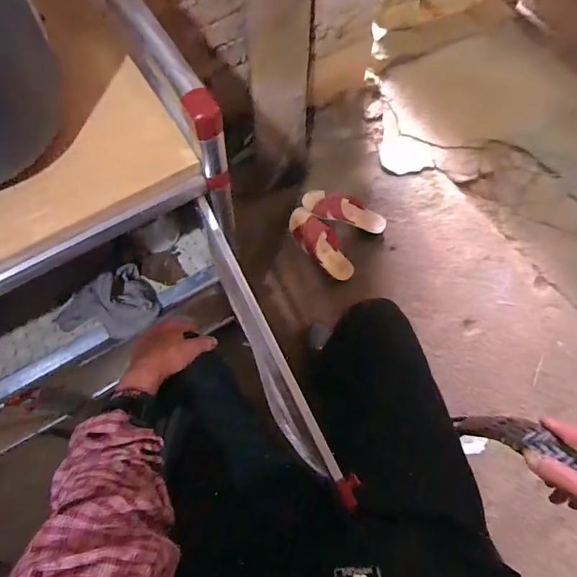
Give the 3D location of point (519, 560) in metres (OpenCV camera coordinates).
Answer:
(0.511, 0.603, 0.924)

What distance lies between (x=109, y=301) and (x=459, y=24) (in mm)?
1660

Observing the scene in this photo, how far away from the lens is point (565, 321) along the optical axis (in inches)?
44.98

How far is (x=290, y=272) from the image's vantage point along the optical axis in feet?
3.71

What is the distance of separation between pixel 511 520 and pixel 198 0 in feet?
4.39

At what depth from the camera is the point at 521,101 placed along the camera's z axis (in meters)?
1.85

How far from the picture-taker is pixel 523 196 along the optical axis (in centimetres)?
129.2

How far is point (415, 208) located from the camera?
122.1cm

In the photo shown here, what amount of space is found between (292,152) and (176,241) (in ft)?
1.61

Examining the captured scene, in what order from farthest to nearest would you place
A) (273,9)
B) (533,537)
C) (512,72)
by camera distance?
(512,72) > (533,537) > (273,9)

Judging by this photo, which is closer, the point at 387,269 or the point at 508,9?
the point at 387,269

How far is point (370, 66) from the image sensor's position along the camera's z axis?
131.9 cm

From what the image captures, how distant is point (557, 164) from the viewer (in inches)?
73.77

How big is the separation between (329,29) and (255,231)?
529 mm

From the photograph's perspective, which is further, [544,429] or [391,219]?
[391,219]

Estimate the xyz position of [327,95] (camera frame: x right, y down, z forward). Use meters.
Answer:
(0.115, -0.567, 1.223)

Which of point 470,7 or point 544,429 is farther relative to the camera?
point 470,7

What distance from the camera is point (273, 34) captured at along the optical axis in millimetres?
874

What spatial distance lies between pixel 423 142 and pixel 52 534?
4.310 ft

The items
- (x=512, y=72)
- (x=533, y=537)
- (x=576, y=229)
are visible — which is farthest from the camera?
(x=512, y=72)

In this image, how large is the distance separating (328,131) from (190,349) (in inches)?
38.53

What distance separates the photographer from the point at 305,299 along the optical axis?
1140 millimetres

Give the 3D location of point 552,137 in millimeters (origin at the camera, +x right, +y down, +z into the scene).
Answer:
(1172, -671, 1848)
